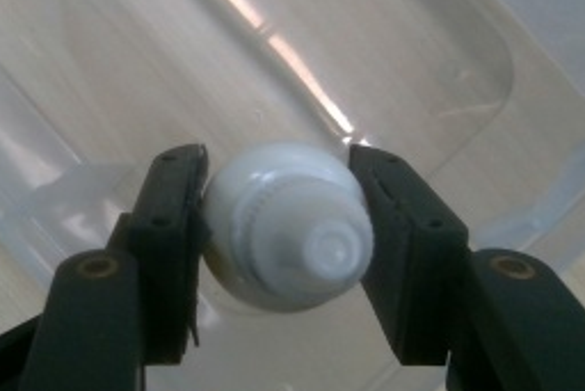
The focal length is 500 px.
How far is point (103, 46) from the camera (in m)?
0.219
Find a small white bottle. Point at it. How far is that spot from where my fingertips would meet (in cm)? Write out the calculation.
Where the fingertips would meet: pixel (267, 179), depth ≈ 11.2 cm
Small white bottle: pixel (284, 204), depth ≈ 7.7 cm
Ahead = object depth − fingertip depth = 7.7 − 11.2 = -3.5 cm
Right of the fingertips ≈ 0.0 cm
Down from the fingertips ≈ 0.2 cm
Total distance = √(ahead² + right² + down²) = √((-3.5)² + 0.0² + 0.2²) = 3.5 cm
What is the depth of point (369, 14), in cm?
22.1
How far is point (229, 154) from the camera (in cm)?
22.0
